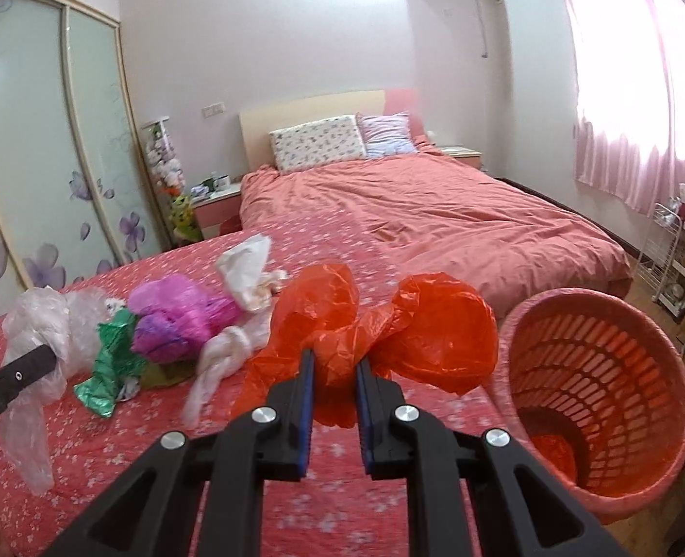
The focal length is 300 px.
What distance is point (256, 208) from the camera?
60.95 inches

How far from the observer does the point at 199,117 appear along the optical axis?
1.936 metres

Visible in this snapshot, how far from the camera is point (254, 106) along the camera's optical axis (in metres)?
2.024

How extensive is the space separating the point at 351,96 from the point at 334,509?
2.535 meters

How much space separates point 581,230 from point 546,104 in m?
1.977

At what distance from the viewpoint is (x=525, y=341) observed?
1.019ft

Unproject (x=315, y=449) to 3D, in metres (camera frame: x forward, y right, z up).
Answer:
(0.184, -0.018, -0.120)

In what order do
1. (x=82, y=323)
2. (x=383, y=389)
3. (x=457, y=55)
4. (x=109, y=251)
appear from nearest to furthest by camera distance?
1. (x=383, y=389)
2. (x=82, y=323)
3. (x=109, y=251)
4. (x=457, y=55)

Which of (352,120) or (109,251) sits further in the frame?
(352,120)

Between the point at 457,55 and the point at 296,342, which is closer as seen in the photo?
the point at 296,342

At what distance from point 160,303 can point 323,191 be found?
4.710ft

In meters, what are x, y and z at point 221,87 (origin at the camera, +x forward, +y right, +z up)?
(1.867, -0.946, 1.523)

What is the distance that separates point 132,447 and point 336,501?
0.182m

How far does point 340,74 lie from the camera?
80.63 inches

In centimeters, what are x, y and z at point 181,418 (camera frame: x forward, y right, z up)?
(21.0, -13.9, -12.1)

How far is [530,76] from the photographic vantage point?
192.9 cm

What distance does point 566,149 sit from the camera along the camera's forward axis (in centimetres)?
190.3

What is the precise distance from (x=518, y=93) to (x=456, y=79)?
675mm

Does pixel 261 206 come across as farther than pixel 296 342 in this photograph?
Yes

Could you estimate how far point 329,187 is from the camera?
1646 millimetres

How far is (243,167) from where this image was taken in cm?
225.1

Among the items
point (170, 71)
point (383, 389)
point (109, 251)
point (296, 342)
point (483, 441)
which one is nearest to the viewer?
point (483, 441)

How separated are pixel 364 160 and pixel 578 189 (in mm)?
1905
